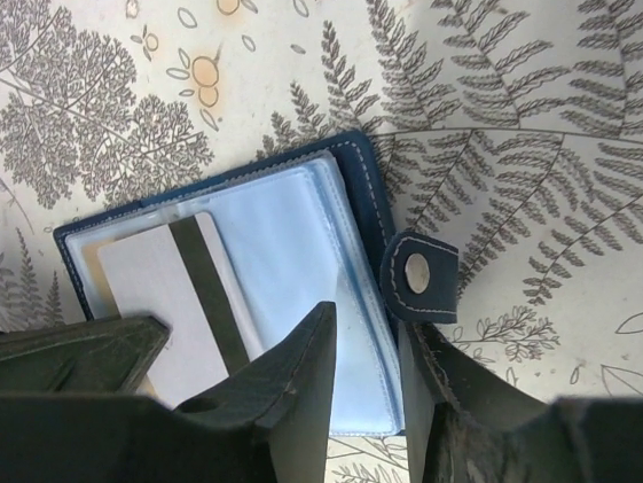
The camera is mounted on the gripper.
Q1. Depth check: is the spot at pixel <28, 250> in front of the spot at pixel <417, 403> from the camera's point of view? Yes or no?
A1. No

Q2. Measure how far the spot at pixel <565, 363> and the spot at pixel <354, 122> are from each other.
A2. 9.6cm

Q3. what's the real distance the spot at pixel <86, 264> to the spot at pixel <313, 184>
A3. 11.7cm

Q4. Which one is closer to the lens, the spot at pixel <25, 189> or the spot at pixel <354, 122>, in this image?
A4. The spot at pixel <354, 122>

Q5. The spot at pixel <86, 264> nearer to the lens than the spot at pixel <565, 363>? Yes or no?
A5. No

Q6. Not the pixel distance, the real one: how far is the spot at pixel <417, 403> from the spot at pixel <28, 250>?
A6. 22.3cm

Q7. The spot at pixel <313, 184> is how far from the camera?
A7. 15.3cm

